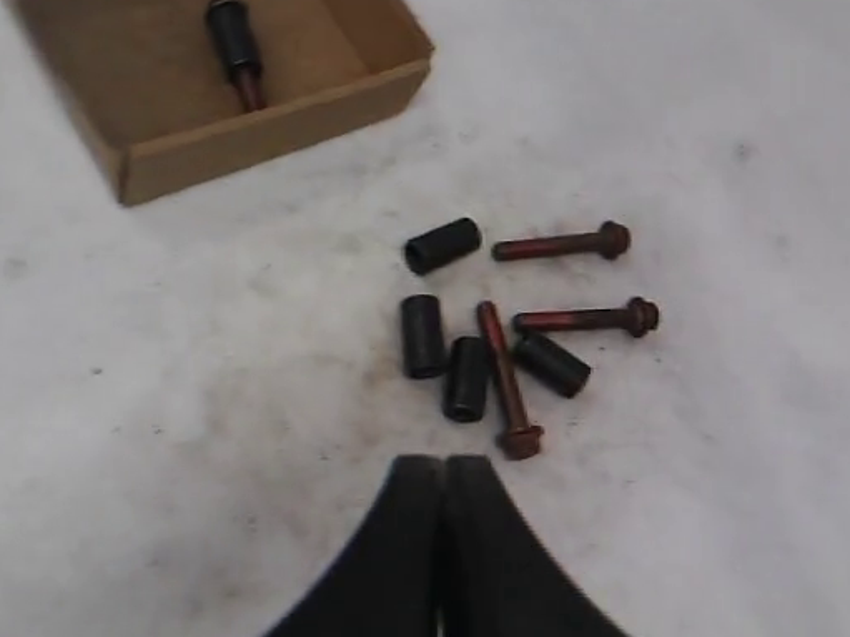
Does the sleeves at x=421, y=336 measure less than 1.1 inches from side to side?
Yes.
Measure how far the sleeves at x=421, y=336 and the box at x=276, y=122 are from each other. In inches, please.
4.4
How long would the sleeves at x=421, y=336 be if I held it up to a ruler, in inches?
1.4
